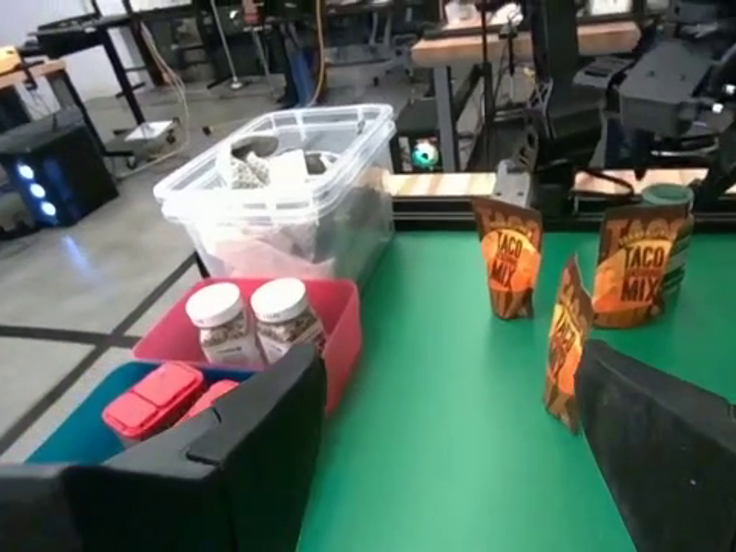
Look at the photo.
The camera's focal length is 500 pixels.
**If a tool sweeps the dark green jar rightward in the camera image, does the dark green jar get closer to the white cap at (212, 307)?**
no

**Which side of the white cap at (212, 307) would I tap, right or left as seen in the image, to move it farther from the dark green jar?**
right

